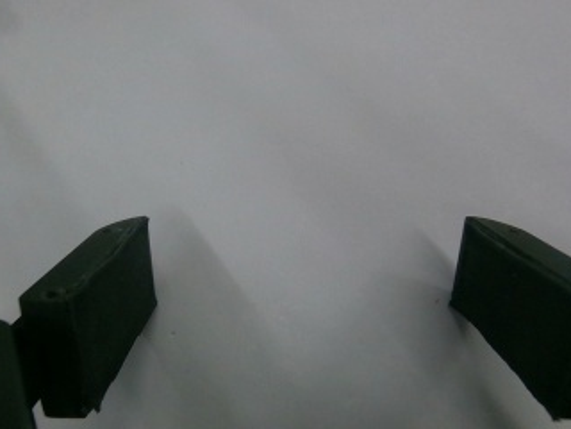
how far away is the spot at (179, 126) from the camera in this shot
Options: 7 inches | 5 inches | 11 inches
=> 5 inches
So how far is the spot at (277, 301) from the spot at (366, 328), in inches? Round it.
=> 1 inch
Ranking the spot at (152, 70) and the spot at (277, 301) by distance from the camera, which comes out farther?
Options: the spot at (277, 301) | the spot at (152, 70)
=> the spot at (152, 70)
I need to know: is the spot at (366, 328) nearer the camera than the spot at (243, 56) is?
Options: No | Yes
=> Yes
